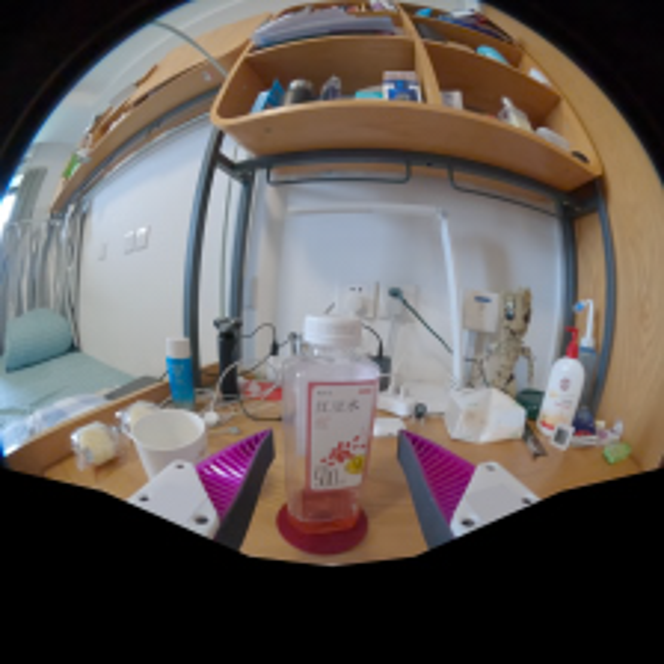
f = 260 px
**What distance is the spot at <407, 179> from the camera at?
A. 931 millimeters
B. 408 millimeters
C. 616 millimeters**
B.

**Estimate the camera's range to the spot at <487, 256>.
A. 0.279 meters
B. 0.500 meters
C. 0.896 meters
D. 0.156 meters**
B.

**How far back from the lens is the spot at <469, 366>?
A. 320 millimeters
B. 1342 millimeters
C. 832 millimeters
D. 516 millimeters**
D.

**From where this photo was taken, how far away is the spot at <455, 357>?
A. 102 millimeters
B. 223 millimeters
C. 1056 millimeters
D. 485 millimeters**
D.

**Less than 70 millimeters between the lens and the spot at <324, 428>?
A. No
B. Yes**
A.

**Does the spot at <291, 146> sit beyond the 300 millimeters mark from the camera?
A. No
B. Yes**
B.

